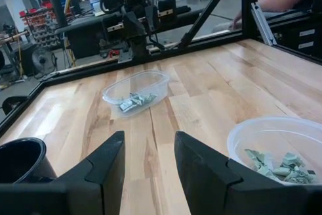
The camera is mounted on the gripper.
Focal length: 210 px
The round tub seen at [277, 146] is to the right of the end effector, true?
yes
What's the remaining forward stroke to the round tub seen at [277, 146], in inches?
about 5.4 in
